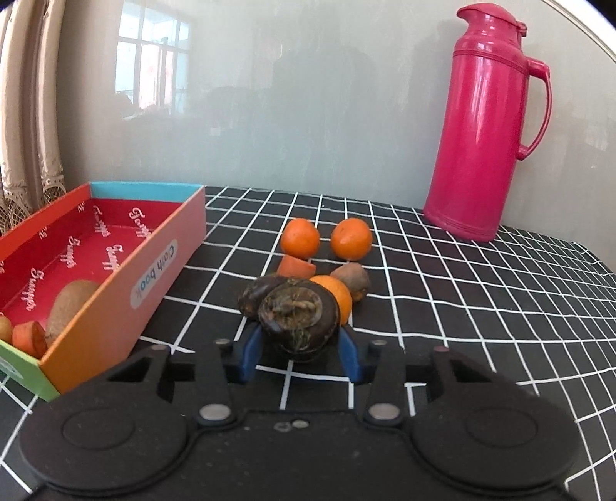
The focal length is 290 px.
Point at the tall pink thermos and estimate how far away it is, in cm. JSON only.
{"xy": [489, 127], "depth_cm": 30.3}
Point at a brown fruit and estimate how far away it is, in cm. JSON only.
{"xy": [352, 278], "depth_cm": 22.0}
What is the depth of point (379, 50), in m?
0.359
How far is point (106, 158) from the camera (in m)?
0.484
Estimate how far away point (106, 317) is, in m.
0.132
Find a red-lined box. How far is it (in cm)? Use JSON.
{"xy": [154, 278], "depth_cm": 19.1}
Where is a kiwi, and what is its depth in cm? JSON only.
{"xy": [71, 305], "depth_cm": 12.7}
